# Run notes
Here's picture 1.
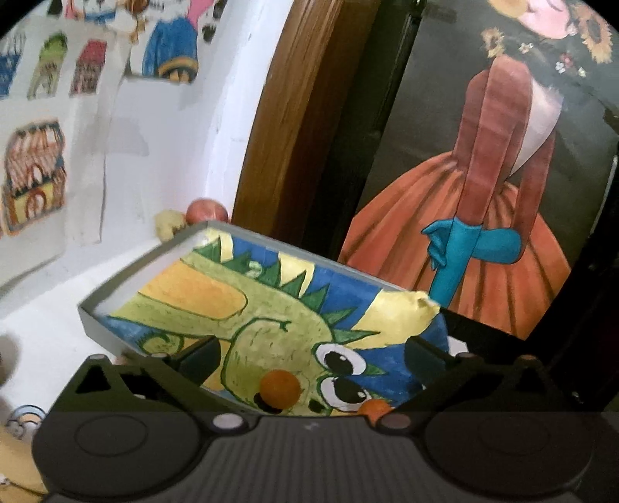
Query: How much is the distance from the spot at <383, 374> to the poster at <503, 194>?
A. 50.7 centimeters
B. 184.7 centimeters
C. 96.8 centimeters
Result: A
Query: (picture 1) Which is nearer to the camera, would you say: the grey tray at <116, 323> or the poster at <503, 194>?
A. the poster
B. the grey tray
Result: B
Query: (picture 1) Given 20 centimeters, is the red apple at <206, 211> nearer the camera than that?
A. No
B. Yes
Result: A
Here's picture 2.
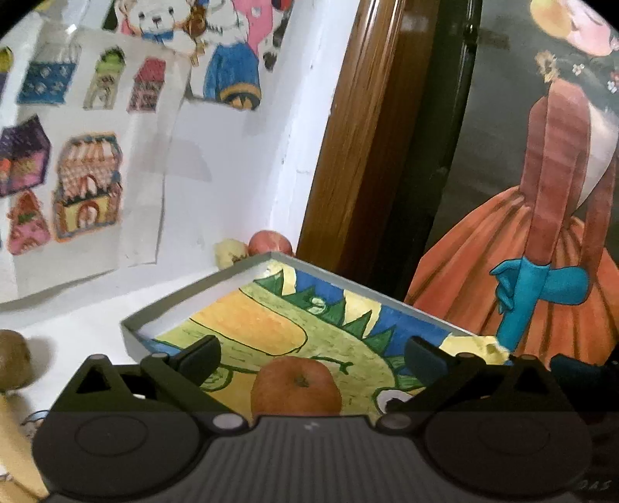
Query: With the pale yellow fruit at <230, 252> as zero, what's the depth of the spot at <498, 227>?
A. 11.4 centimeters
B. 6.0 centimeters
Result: A
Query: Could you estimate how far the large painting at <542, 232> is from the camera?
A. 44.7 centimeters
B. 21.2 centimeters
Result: A
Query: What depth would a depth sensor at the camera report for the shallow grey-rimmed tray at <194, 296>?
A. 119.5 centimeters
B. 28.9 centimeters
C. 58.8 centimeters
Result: B
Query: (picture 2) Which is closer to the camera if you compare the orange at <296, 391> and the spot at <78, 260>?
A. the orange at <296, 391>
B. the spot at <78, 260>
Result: A
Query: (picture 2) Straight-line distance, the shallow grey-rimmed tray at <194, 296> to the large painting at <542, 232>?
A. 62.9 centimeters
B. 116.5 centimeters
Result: A
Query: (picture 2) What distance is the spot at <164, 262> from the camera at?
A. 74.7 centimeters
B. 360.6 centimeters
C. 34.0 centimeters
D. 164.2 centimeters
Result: C
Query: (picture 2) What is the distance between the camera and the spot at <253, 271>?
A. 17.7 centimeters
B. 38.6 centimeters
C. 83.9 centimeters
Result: B
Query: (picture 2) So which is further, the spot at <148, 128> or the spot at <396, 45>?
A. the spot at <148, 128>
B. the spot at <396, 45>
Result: B
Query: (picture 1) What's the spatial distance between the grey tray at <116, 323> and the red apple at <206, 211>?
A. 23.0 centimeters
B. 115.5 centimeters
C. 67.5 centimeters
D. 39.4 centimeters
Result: A
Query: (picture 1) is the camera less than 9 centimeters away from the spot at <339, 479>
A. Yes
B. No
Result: A
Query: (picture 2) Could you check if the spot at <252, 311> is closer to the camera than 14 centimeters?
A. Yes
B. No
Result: B
